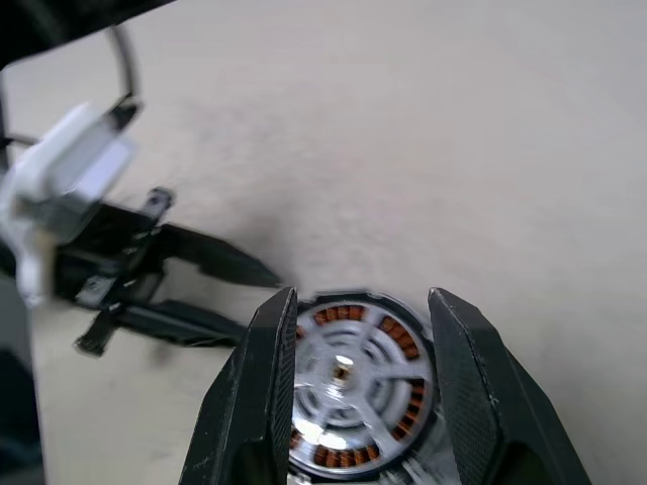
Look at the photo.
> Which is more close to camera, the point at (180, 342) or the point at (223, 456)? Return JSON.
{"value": "point at (223, 456)"}
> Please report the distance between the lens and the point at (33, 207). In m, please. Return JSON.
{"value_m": 0.146}
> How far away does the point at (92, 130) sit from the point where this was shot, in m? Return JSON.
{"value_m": 0.151}
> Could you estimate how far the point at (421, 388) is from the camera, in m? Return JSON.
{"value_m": 0.159}
